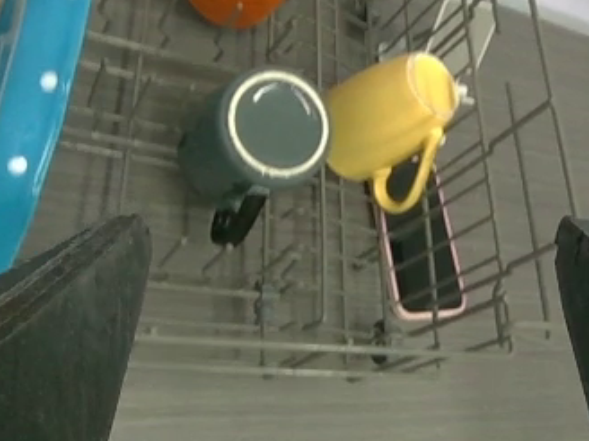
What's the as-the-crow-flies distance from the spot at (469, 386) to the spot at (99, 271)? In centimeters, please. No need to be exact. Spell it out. fifty-five centimetres
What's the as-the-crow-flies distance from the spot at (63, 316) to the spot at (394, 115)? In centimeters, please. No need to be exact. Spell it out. forty-three centimetres
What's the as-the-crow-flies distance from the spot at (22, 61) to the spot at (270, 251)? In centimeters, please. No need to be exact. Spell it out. thirty-one centimetres
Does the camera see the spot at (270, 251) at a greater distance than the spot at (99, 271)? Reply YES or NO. YES
